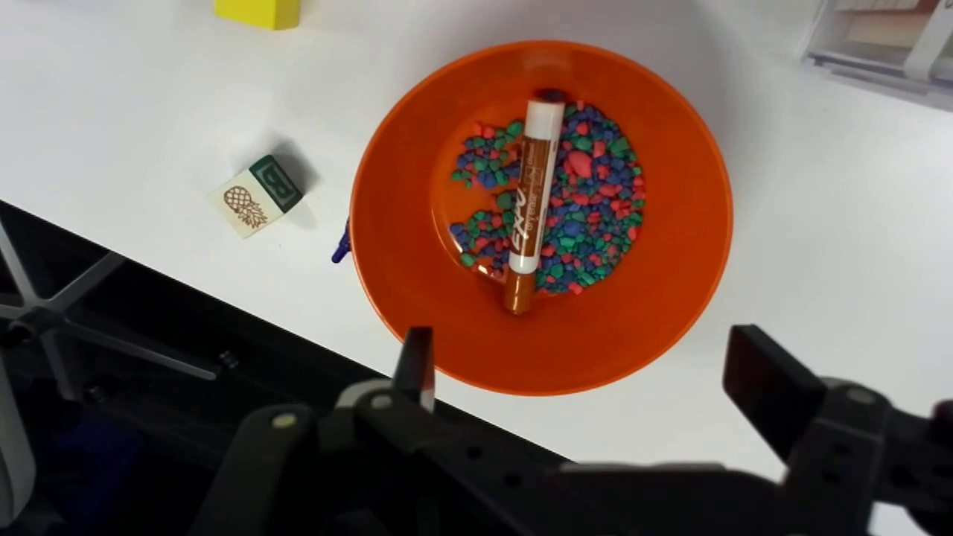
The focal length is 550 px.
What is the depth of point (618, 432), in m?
0.388
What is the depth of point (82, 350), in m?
1.291
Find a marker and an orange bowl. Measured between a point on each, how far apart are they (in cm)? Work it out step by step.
Marker: pixel (544, 110), depth ≈ 26.3 cm
Orange bowl: pixel (557, 351), depth ≈ 30.9 cm
Gap across the image ≈ 12.3 cm
Depth gap = 30.9 - 26.3 = 4.6 cm
Distance = sqrt(gap across the image^2 + depth gap^2) = sqrt(12.3^2 + 4.6^2) = 13.1 cm
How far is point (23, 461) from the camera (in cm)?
78.7
